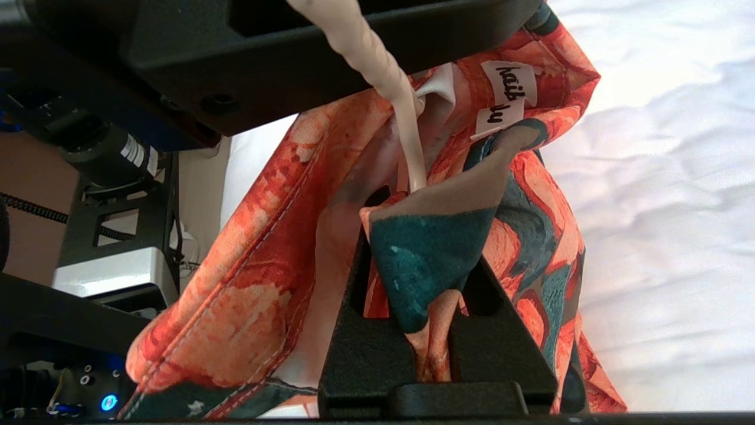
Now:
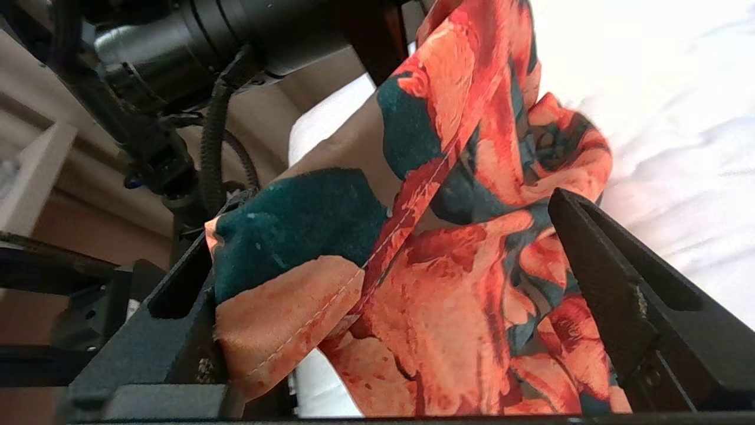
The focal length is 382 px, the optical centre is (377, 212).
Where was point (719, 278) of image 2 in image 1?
[709, 384]
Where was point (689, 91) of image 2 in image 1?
[718, 135]
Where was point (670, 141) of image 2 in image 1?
[683, 195]
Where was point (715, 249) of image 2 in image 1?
[711, 347]
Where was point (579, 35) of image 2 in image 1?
[600, 31]
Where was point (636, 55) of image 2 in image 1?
[662, 73]
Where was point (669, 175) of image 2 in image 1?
[674, 238]
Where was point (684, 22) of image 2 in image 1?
[729, 43]
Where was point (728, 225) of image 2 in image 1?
[732, 320]
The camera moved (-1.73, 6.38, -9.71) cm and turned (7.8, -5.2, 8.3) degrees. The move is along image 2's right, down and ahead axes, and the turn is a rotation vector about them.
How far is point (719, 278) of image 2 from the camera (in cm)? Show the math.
Match in image 1: (709, 384)
Lens distortion: small
Without the rotation = (709, 384) rotated by (-7.8, 5.2, -8.3) degrees = (833, 409)
Disparity in y = 409 - 278 = 131 px
Pixels from centre = 409 - 212 = 197 px
Depth = (focal length × move down - pixels from centre × move ahead) / disparity = (382 × 6.38 - 197 × (-9.71)) / 131 = (2437.16 - (-1912.87)) / 131 = 4350.03 / 131 = 33.2 cm
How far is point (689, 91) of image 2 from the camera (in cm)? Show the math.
Match in image 1: (718, 135)
Lens distortion: small
Without the rotation = (718, 135) rotated by (-7.8, 5.2, -8.3) degrees = (762, 130)
Disparity in x = 762 - 689 = 73 px
Pixels from centre = 762 - 377 = 385 px
Depth = (focal length × move right - pixels from centre × move ahead) / disparity = (382 × (-1.73) - 385 × (-9.71)) / 73 = (-660.86 - (-3738.35)) / 73 = 3077.49 / 73 = 42.2 cm
